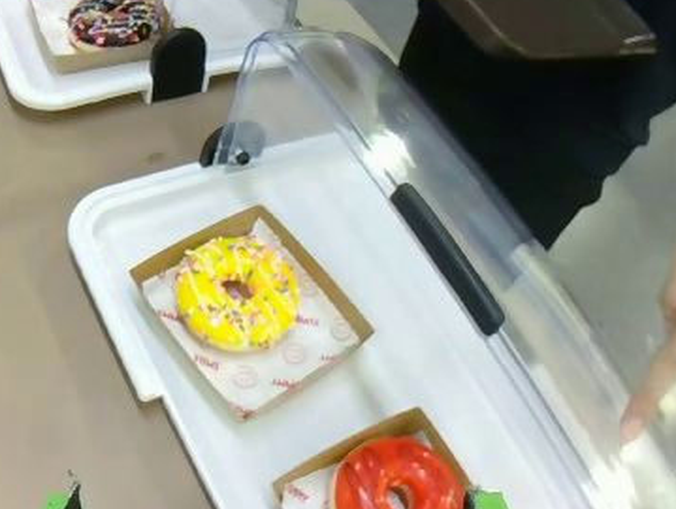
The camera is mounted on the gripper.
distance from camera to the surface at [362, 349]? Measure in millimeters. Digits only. 530
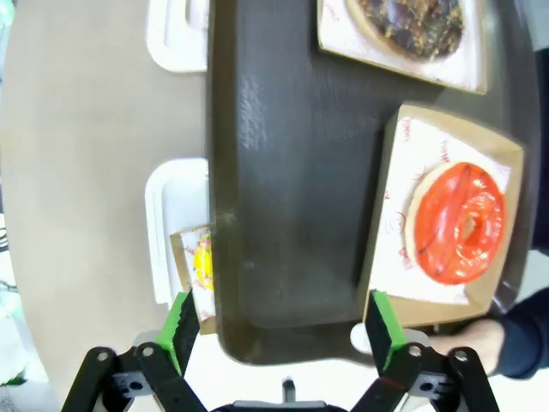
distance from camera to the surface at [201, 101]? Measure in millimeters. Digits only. 369
